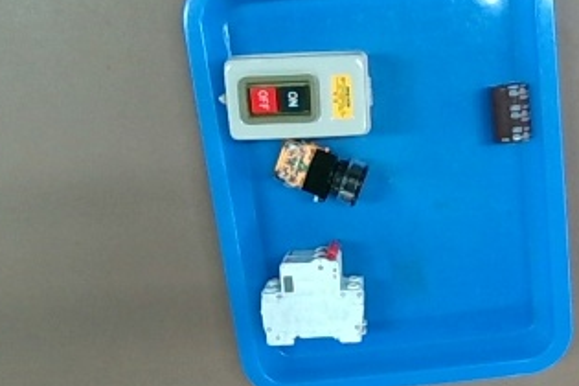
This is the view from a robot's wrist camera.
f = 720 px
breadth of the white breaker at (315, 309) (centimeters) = 8
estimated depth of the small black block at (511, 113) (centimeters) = 52
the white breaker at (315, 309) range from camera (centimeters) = 55
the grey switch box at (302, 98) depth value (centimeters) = 49
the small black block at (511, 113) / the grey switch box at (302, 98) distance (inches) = 6
